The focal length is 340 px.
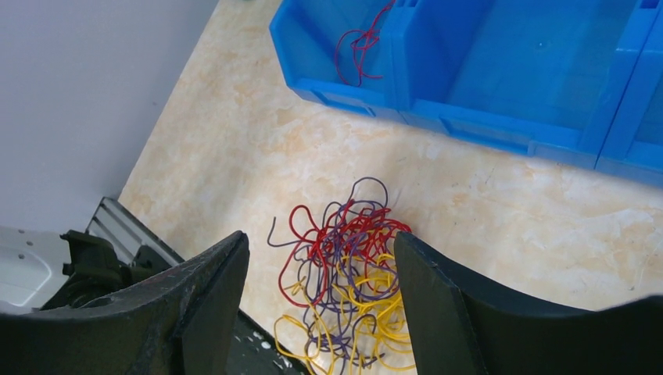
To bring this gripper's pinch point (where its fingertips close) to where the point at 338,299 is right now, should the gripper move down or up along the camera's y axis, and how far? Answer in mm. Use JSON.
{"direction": "down", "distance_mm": 89}

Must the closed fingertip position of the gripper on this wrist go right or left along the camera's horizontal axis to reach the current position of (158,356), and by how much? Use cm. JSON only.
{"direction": "left", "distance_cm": 3.2}

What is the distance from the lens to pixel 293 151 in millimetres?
434

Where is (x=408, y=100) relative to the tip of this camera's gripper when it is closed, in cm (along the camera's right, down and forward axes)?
(7.0, -9.7, 14.1)

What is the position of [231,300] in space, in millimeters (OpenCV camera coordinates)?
(-36, 40, 121)

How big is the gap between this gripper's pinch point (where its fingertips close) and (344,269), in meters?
0.20

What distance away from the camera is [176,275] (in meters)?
0.09

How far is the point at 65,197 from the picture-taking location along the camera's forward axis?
61.8 cm

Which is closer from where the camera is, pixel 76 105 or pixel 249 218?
pixel 249 218

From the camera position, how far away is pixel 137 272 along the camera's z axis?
44.0 centimetres

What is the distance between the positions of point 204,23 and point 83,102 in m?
0.28

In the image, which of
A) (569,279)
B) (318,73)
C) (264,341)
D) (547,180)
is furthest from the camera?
(318,73)

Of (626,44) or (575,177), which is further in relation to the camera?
(575,177)

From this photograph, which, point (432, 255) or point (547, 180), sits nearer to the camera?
point (432, 255)

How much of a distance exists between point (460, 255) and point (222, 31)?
1.884ft

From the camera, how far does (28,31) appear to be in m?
0.52

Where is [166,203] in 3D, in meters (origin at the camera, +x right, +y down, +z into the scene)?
(-0.269, 0.022, 0.550)

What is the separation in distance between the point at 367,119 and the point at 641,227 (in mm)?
258

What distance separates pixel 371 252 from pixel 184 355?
26.0 centimetres

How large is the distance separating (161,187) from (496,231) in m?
0.52

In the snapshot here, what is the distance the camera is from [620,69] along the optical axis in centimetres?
17.9

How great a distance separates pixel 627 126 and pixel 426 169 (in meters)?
0.16

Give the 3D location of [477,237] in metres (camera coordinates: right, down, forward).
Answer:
(0.125, 0.041, 0.289)

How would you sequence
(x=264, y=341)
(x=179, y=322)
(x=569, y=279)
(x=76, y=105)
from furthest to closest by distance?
(x=76, y=105) > (x=264, y=341) > (x=569, y=279) > (x=179, y=322)

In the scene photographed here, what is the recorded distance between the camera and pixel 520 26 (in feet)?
1.06

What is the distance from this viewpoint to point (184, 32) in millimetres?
679

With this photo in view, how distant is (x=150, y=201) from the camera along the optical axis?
22.72 inches
